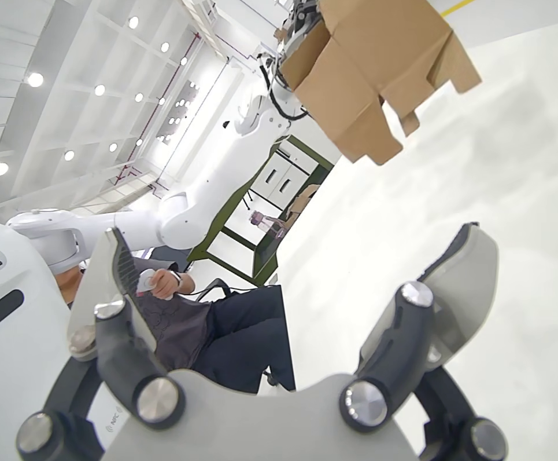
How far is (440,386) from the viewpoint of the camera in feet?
0.258

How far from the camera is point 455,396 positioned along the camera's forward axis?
7.6 centimetres

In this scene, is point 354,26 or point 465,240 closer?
point 465,240

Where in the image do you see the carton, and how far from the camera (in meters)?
[374, 61], 0.249 meters

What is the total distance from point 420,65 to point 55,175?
6.566 metres

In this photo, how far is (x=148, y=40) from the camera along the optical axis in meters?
5.127

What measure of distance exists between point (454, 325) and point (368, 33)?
0.276 m

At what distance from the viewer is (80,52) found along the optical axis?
4.039 meters

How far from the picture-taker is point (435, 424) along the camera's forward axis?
2.96 inches

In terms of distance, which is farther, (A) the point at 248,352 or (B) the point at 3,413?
(A) the point at 248,352

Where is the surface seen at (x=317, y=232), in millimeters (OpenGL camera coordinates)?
(88, -3, -641)

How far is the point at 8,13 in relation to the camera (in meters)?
3.072

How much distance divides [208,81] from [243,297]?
662.4 centimetres

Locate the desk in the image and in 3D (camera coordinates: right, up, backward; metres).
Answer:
(548,176), at (0.250, 0.049, -0.237)

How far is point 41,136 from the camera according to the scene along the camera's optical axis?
423.8 centimetres

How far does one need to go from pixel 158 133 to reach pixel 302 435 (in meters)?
7.462

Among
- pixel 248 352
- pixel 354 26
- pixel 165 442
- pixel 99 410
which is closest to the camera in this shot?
pixel 165 442

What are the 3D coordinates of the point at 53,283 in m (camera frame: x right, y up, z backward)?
(-0.360, -0.085, -0.426)

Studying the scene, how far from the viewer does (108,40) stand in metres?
4.376
